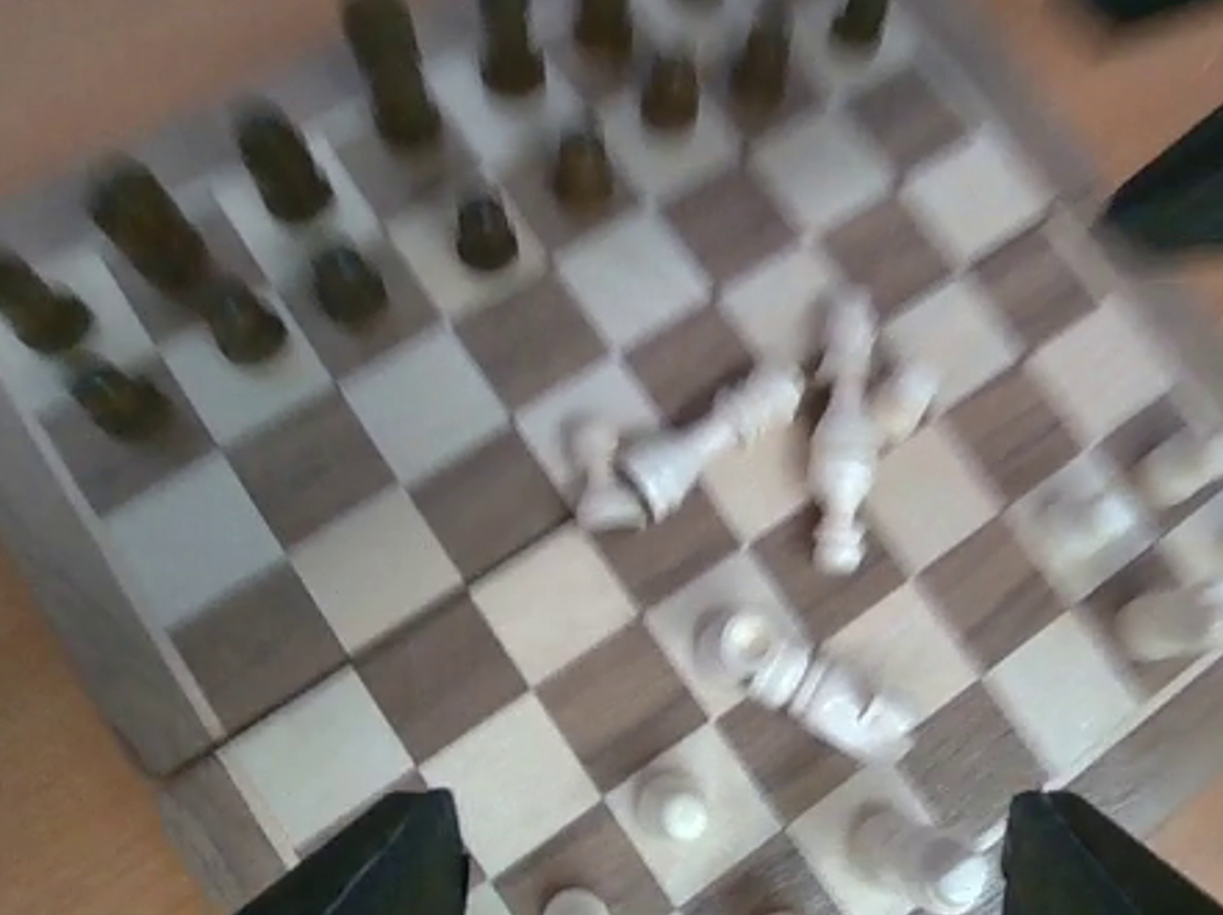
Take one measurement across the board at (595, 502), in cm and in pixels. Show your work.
Real size ≈ 28.5 cm
Opposite edges: (171, 830), (1065, 141)
Size in pixels = √((1065 − 171)² + (830 − 141)²) = 1129 px
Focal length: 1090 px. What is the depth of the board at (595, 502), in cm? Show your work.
Distance = focal length × real size ÷ size in pixels = 1090 × 28.5 ÷ 1129 = 27.5 cm
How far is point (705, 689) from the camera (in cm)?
25.7
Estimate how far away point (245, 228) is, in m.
0.27
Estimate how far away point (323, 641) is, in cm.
24.8
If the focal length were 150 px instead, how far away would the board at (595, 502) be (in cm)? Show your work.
Distance = focal length × real size ÷ size in pixels = 150 × 28.5 ÷ 1129 = 3.8 cm
